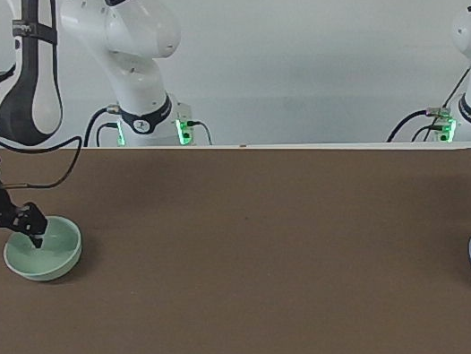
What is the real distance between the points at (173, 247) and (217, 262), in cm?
9.5
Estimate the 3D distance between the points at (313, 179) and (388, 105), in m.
0.870
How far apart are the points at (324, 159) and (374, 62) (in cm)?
72.5
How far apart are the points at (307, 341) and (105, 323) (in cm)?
36.4
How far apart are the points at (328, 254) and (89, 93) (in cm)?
122.3
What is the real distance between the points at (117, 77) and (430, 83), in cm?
108.2
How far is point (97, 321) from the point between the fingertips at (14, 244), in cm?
21.9
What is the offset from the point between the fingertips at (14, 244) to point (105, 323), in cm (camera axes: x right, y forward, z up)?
18.1, -3.5, -14.2
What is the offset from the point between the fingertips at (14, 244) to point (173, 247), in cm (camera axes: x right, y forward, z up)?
27.7, 6.3, -0.6
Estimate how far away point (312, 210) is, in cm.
114.5
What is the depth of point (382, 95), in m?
1.912
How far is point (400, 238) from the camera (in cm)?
110.5
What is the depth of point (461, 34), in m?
1.133
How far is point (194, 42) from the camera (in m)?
1.708
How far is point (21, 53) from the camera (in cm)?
79.1
